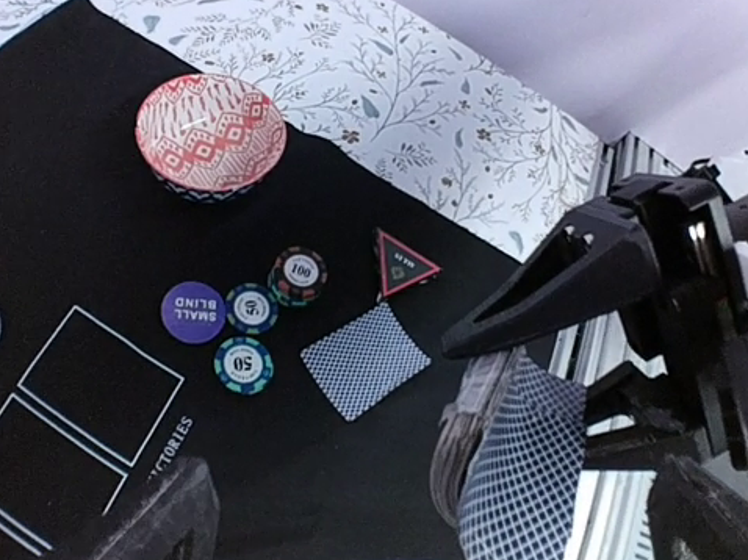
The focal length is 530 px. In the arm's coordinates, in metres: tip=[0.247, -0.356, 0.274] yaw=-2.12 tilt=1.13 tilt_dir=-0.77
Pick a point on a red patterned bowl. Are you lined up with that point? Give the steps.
Red patterned bowl: pixel (210, 132)
Where the gripper would land if lowered vertically: (255, 531)
Offset right in the picture: about -0.093 m
Offset up in the picture: about 0.297 m
Picture right, in the arm's axes = (cos(yaw), sin(yaw)) = (cos(-2.12), sin(-2.12)) = (-0.522, -0.853)
Picture up, in the arm's axes = (-sin(yaw), cos(yaw)) = (0.853, -0.522)
Move = offset right * picture right + offset up * picture up = -0.093 * (-0.522, -0.853) + 0.297 * (0.853, -0.522) = (0.302, -0.076) m
New position = tip + move = (0.247, -0.356) + (0.302, -0.076) = (0.549, -0.432) m
Length of the move = sqrt(0.302^2 + (-0.076)^2) = 0.311 m
Lined up (within 0.02 m)? 0.311 >= 0.02, so no
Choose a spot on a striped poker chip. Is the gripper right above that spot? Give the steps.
Striped poker chip: pixel (252, 312)
Where the gripper would land if lowered vertically: (255, 531)
Offset right in the picture: about -0.023 m
Offset up in the picture: about 0.154 m
Picture right, in the arm's axes = (cos(yaw), sin(yaw)) = (cos(-2.12), sin(-2.12)) = (-0.522, -0.853)
Picture up, in the arm's axes = (-sin(yaw), cos(yaw)) = (0.853, -0.522)
Move = offset right * picture right + offset up * picture up = -0.023 * (-0.522, -0.853) + 0.154 * (0.853, -0.522) = (0.143, -0.061) m
New position = tip + move = (0.247, -0.356) + (0.143, -0.061) = (0.390, -0.417) m
Length of the move = sqrt(0.143^2 + (-0.061)^2) = 0.155 m
Lined up (within 0.02 m)? 0.155 >= 0.02, so no
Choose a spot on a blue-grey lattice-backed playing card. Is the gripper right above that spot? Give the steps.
Blue-grey lattice-backed playing card: pixel (370, 355)
Where the gripper would land if lowered vertically: (255, 531)
Offset right in the picture: about 0.069 m
Offset up in the picture: about 0.140 m
Picture right, in the arm's axes = (cos(yaw), sin(yaw)) = (cos(-2.12), sin(-2.12)) = (-0.522, -0.853)
Picture up, in the arm's axes = (-sin(yaw), cos(yaw)) = (0.853, -0.522)
Move = offset right * picture right + offset up * picture up = 0.069 * (-0.522, -0.853) + 0.140 * (0.853, -0.522) = (0.083, -0.132) m
New position = tip + move = (0.247, -0.356) + (0.083, -0.132) = (0.330, -0.488) m
Length of the move = sqrt(0.083^2 + (-0.132)^2) = 0.156 m
Lined up (within 0.02 m)? 0.156 >= 0.02, so no
